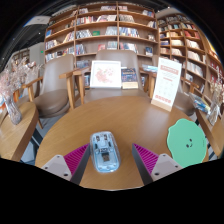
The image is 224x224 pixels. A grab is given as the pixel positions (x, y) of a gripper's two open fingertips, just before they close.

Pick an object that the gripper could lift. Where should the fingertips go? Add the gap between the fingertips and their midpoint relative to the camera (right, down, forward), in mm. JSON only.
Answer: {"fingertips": [[86, 156], [121, 151]], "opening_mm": 71, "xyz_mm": [-16, 85, 161]}

